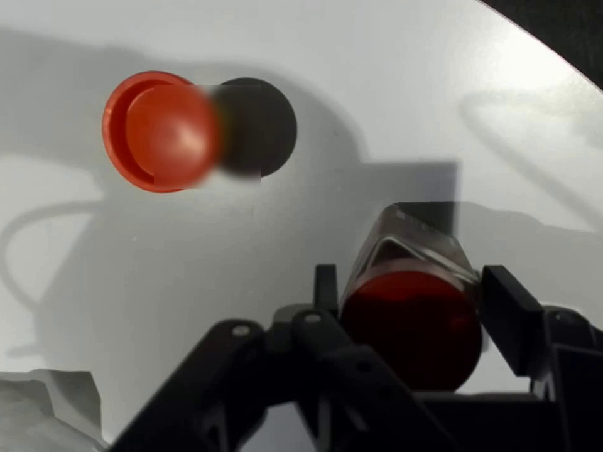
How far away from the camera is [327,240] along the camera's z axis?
0.249 meters

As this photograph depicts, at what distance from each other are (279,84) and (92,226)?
0.457 feet

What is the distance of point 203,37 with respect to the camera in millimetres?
241

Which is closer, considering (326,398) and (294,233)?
(326,398)

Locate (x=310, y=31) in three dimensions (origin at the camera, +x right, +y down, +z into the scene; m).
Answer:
(0.005, -0.096, 0.229)

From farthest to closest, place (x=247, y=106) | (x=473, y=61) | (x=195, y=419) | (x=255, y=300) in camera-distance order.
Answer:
1. (x=255, y=300)
2. (x=247, y=106)
3. (x=473, y=61)
4. (x=195, y=419)

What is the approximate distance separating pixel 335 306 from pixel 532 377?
0.059 m

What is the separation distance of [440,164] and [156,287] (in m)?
0.176

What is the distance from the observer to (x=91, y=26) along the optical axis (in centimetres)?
25.3

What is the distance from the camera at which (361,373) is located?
0.306 ft

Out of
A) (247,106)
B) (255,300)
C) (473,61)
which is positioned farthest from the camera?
(255,300)

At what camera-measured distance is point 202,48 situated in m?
0.243

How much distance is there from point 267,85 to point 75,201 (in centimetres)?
13.4

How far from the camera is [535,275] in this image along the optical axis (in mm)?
230

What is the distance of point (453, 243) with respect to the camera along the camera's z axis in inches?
8.41

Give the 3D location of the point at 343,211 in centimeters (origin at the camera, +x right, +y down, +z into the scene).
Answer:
(2.2, -0.8, 24.4)

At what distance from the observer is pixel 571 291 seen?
0.228m

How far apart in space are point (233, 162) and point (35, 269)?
147 millimetres

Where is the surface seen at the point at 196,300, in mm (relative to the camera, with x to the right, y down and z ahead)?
(-61, 44, 274)

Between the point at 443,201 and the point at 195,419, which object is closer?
the point at 195,419

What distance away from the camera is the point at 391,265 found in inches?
5.87

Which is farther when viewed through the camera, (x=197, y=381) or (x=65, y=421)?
(x=65, y=421)
